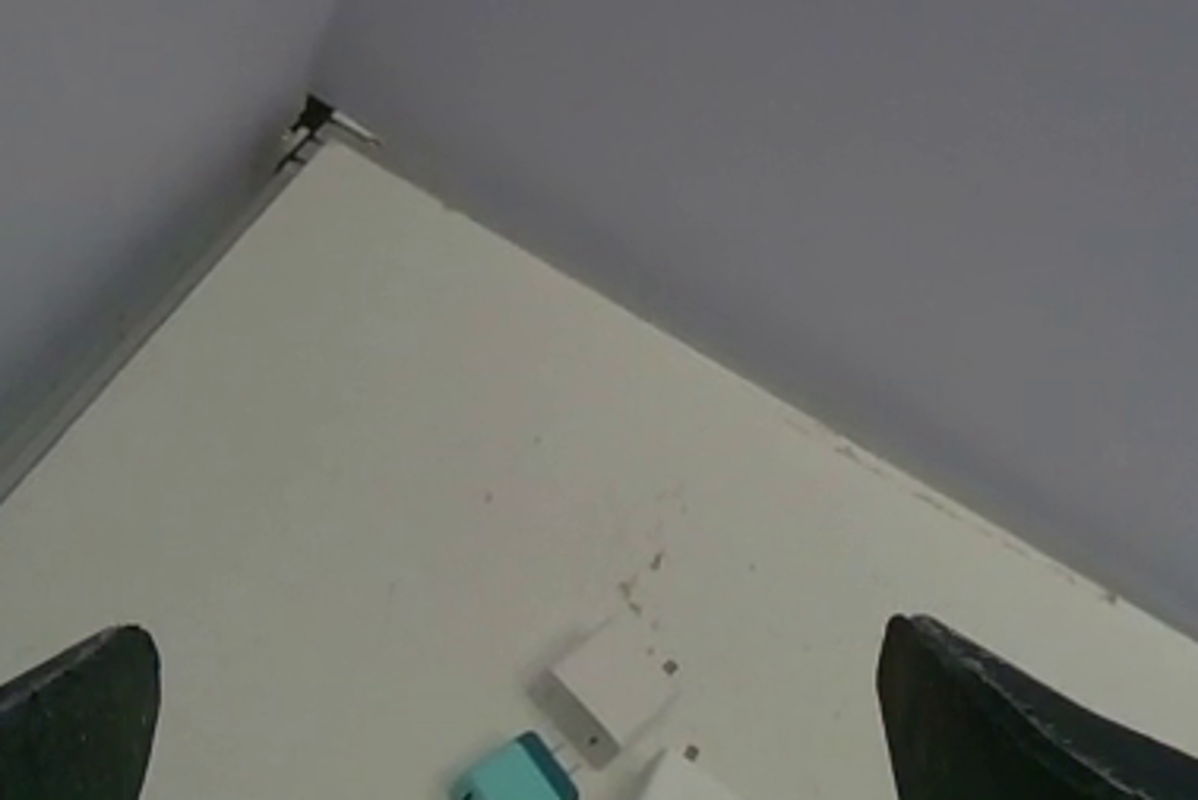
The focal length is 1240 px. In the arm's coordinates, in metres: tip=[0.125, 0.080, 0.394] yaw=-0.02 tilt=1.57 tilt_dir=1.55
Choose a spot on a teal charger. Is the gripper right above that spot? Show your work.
Teal charger: at (516, 792)
Spot straight below the gripper: below the image
Error right in the image ≈ 0.145 m
Error up in the image ≈ 0.173 m
Image right, in the arm's axes = (cos(yaw), sin(yaw)) = (cos(-0.02), sin(-0.02)) = (1.000, -0.020)
Image up, in the arm's axes = (-sin(yaw), cos(yaw)) = (0.020, 1.000)
Move = error right × image right + error up × image up = 0.145 × (1.000, -0.020) + 0.173 × (0.020, 1.000) = (0.148, 0.170) m
Target = tip + move = (0.125, 0.080) + (0.148, 0.170) = (0.273, 0.250) m
Length of the move = √(0.148² + 0.170²) = 0.225 m
Lined up (within 0.02 m)? 0.225 ≥ 0.02, so no
